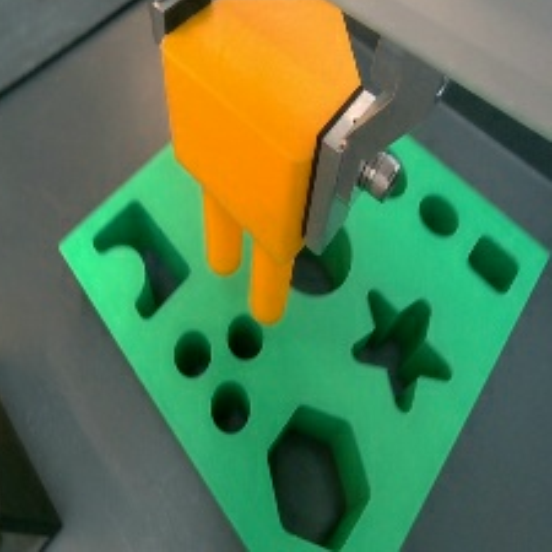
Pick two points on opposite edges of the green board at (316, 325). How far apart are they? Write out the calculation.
True size ≈ 23.9 cm
Edge pixels: (169, 420), (495, 211)
Size in pixels = √((495 - 169)² + (420 - 211)²) = 387 px
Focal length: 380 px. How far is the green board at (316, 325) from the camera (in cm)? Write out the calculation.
Depth = focal length × true size / size in pixels = 380 × 23.9 / 387 = 23.5 cm
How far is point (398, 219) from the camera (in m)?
0.259
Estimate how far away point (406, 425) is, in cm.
20.6
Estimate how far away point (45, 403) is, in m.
0.260
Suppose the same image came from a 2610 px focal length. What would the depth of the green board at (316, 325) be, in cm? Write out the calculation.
Depth = focal length × true size / size in pixels = 2610 × 23.9 / 387 = 161.2 cm
